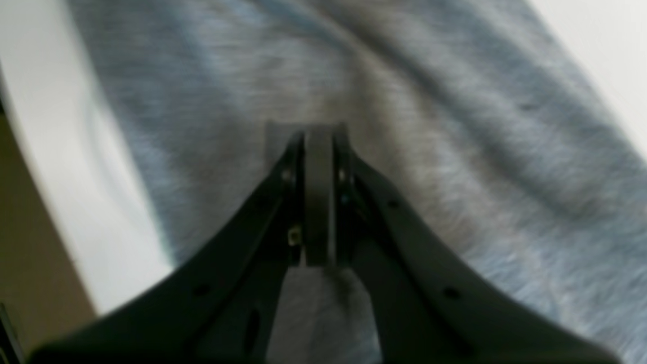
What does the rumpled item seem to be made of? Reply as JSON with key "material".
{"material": "fabric"}

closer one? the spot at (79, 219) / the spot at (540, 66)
The spot at (540, 66).

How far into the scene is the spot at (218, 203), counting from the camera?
Around 166 mm.

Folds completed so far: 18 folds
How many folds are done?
18 folds

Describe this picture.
A dark gripper reaches over a rumpled grey cloth lying on a white surface, with a brown area at the lower left.

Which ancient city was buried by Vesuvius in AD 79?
Pompeii was buried when Vesuvius erupted in AD 79.

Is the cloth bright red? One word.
Grey

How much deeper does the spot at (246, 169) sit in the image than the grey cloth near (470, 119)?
Around 31 mm.

